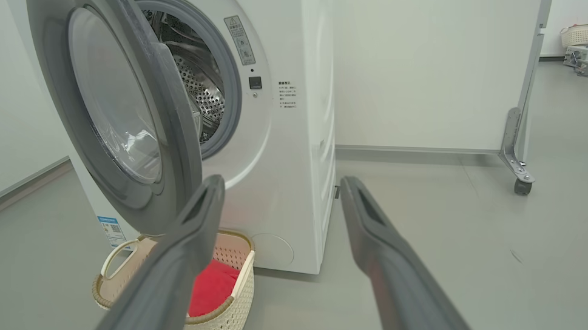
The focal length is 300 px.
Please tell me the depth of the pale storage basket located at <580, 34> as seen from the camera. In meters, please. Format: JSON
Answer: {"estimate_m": 2.516}
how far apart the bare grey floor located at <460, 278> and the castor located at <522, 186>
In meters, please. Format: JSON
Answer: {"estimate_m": 0.443}
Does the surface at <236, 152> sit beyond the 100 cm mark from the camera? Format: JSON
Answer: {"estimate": false}
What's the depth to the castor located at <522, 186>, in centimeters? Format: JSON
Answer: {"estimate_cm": 91.0}
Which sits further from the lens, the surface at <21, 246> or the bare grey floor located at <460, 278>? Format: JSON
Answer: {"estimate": "surface at <21, 246>"}
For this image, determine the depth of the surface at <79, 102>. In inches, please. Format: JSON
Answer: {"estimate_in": 22.6}
